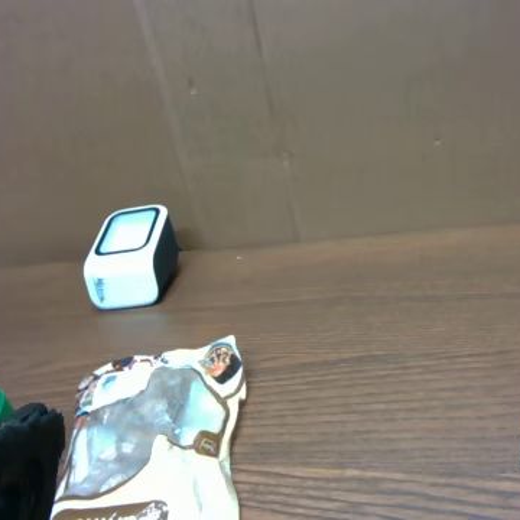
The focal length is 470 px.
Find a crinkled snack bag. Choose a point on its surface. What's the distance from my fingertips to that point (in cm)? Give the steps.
Where the fingertips would meet: pixel (301, 430), depth ≈ 9.5 cm
Crinkled snack bag: pixel (159, 402), depth ≈ 35.3 cm
Forward = object depth − fingertip depth = 35.3 − 9.5 = 25.8 cm
Right of the fingertips ≈ -10.7 cm
Down from the fingertips ≈ 7.4 cm
Distance = √(forward² + right² + down²) = √(25.8² + (-10.7)² + 7.4²) = 28.9 cm
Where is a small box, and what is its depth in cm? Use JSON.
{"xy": [130, 262], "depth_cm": 54.6}
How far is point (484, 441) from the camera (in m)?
0.305
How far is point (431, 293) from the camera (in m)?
0.476
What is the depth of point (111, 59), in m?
0.602
